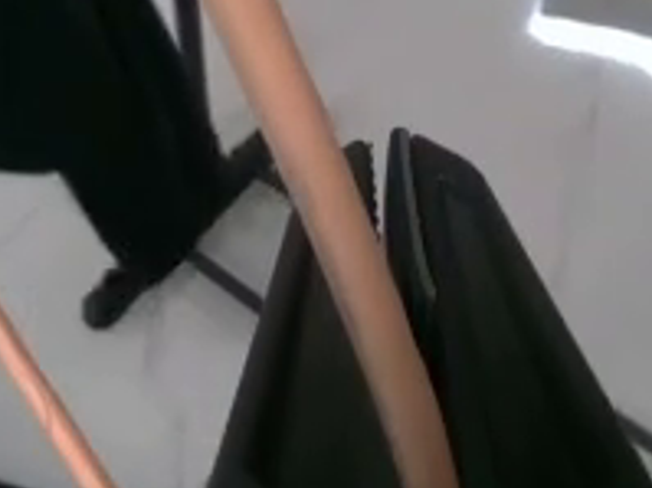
1. dist the spot at (509, 119) to the spot at (1, 211)? Report lengths in metres.
0.66
2. Tell me if the spot at (430, 40) is farther away than the spot at (201, 401). Return a boolean.
True
3. I want to know how far the spot at (509, 119) is from the camera. Report lengths in metres.
1.37
4. What depth would a depth sensor at the camera report for the spot at (565, 158)? Report lengths in metres.
1.34
5. Can you tell how far the spot at (532, 76) is from the camera? Report lengths in metres.
1.39
6. Estimate depth: the spot at (1, 211). Report lengths in metres.
1.31
